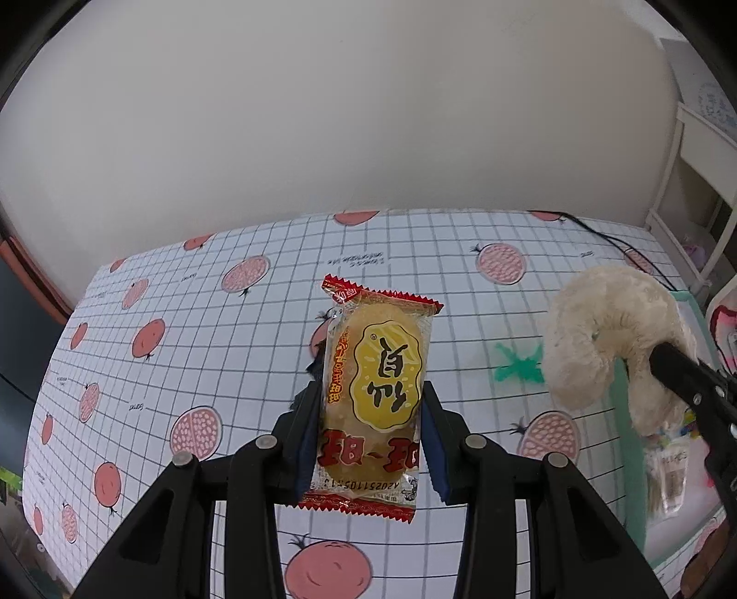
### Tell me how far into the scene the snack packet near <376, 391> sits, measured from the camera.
102 millimeters

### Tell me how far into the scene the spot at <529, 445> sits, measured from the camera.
189 millimeters

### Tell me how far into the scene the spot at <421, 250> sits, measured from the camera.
338 millimeters

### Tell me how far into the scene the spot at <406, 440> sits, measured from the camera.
98 millimeters

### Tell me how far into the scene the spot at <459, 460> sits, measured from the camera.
72 millimeters

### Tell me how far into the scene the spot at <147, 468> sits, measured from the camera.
208 millimeters

